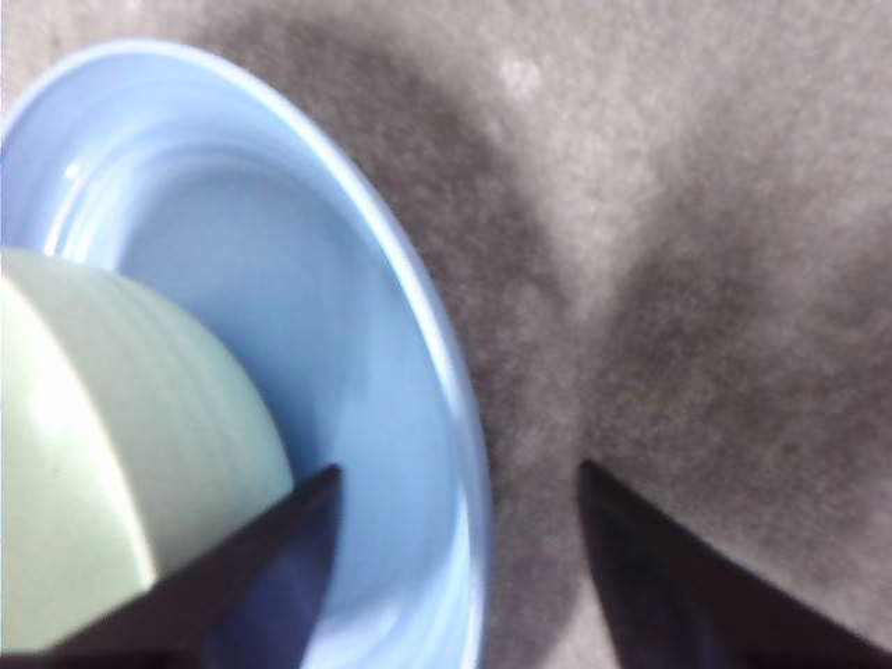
Estimate the left/right move needed to align the gripper with the plate seen at (278, 278). Measure in cm. Use signs: + is right. -> -4.5
Moving forward 2cm along where it's aimed, does the hand stay short of the plate seen at (278, 278)? -> Yes.
Camera view: the bowl seen at (98, 431) left or right of the gripper? -> left
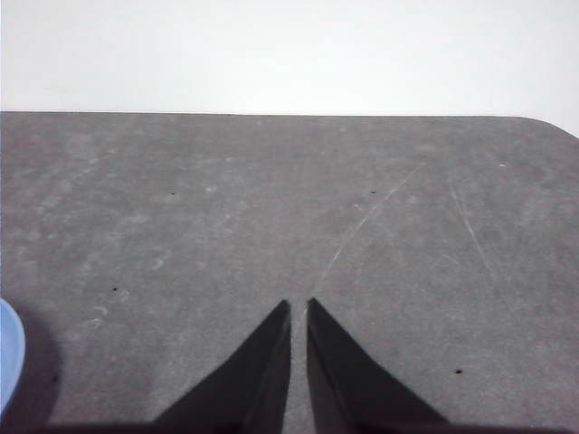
Estimate the left/right move needed to align the gripper with the blue plate seen at (6, 353). Measure in cm. Use signs: + is right. -> -17.3
Moving forward 19cm along where it's aimed, does the hand stay short of the blue plate seen at (6, 353)? -> No.
